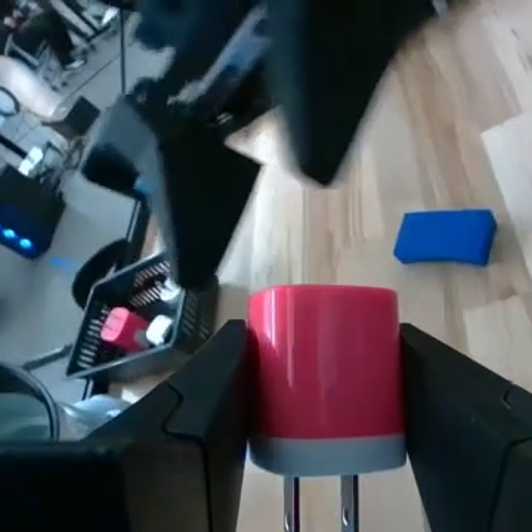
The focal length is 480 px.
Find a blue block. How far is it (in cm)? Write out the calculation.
Location: (442, 235)
Endpoints: (400, 234), (493, 238)
Span in pixels = √((493 - 400)² + (238 - 234)²) = 93 px
Physical span ≈ 6.1 cm
Depth = focal length · physical span / span in pixels = 480 · 6.1 / 93 = 31.5 cm
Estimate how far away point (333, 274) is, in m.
0.385
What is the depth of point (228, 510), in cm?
7.8
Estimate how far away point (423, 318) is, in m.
0.315
